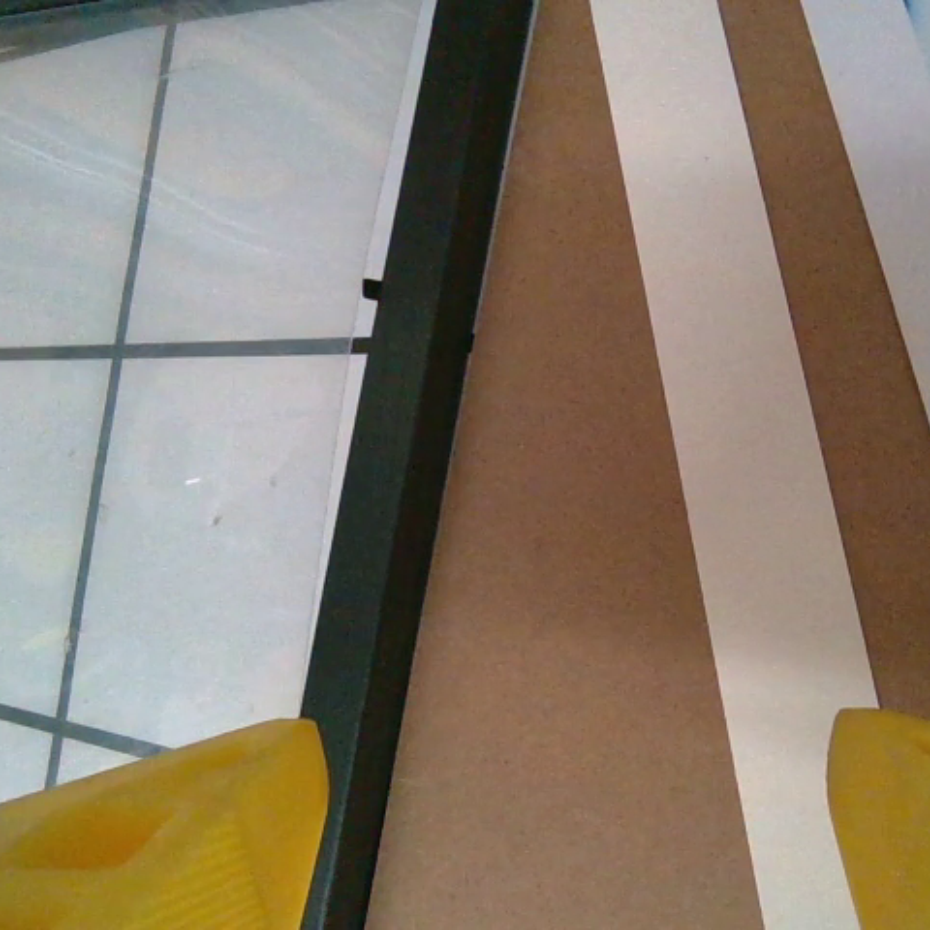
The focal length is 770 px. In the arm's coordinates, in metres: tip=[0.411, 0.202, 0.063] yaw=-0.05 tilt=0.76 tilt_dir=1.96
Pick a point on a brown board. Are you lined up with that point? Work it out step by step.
Brown board: at (576, 584)
Where the gripper would land, going straight down: (671, 716)
Offset right in the image ≈ -0.017 m
Offset up in the image ≈ 0.024 m
Image right, in the arm's axes = (cos(yaw), sin(yaw)) = (cos(-0.05), sin(-0.05)) = (0.999, -0.050)
Image up, in the arm's axes = (-sin(yaw), cos(yaw)) = (0.050, 0.999)
Move = offset right * image right + offset up * image up = -0.017 * (0.999, -0.050) + 0.024 * (0.050, 0.999) = (-0.016, 0.025) m
New position = tip + move = (0.411, 0.202) + (-0.016, 0.025) = (0.395, 0.227) m
Length of the move = sqrt((-0.016)^2 + 0.025^2) = 0.030 m
Lined up (within 0.02 m)? 0.030 >= 0.02, so no
